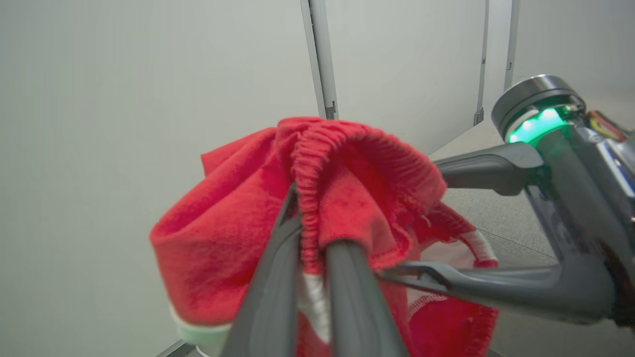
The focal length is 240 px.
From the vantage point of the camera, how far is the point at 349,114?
777mm

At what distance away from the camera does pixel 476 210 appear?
0.41 meters

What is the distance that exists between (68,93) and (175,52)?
0.19 meters

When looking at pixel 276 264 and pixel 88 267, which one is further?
pixel 88 267

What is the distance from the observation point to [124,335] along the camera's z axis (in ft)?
1.64

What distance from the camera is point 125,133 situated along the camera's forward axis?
1.414 feet

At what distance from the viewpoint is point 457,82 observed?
116.9 cm

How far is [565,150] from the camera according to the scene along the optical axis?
0.342 feet

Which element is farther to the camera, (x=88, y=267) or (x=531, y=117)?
(x=88, y=267)

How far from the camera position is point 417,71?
94.5 cm

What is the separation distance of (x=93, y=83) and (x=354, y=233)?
526mm

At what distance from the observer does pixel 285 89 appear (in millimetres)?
618

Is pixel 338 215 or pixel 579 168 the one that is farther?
pixel 579 168

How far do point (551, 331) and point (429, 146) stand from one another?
931 millimetres

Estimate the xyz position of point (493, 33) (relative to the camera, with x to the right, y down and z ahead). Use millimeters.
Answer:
(924, -717, 1231)

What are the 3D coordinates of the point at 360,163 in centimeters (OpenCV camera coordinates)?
(1.7, -0.2, 9.4)

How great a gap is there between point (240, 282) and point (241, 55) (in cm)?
55.1

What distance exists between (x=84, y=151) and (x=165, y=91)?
171 millimetres

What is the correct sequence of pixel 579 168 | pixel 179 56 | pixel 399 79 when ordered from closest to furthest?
pixel 579 168 → pixel 179 56 → pixel 399 79

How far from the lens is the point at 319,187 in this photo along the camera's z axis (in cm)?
8.3

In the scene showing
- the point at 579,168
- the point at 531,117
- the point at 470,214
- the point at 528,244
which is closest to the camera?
the point at 579,168

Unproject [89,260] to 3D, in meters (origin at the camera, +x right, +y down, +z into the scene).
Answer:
(-0.431, 0.171, 0.435)
